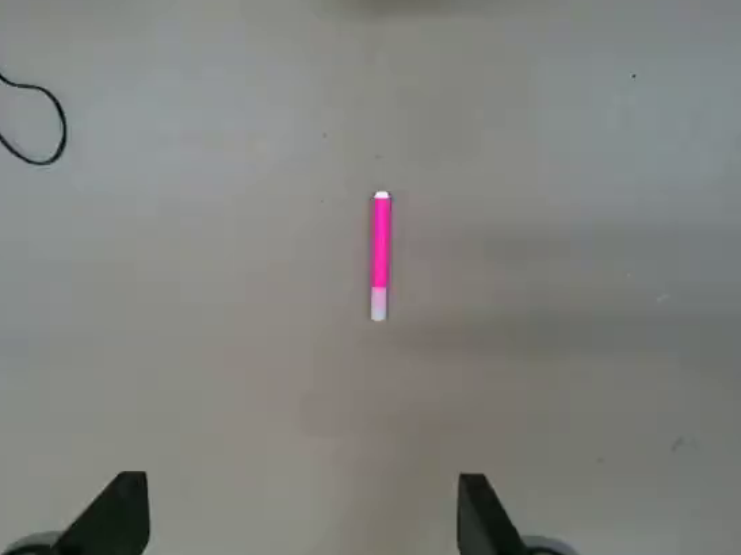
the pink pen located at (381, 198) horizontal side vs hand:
right
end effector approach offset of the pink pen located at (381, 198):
391 millimetres
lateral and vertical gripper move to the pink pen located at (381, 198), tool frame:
right: 49 millimetres, up: 115 millimetres
